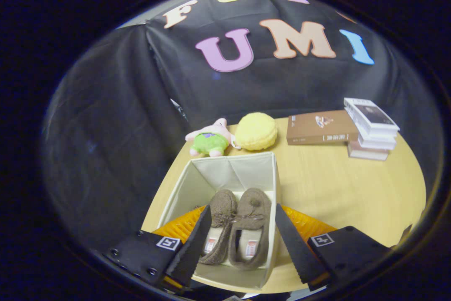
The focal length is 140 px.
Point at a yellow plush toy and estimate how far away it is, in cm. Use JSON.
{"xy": [257, 131], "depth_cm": 46.4}
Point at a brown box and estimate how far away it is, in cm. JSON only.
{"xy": [327, 126], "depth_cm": 43.1}
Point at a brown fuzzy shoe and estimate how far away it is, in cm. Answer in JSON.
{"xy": [249, 232], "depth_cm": 26.9}
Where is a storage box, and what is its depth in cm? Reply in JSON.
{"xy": [236, 172], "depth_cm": 31.4}
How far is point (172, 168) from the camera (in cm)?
57.7
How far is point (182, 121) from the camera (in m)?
0.83
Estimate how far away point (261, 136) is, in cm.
46.0
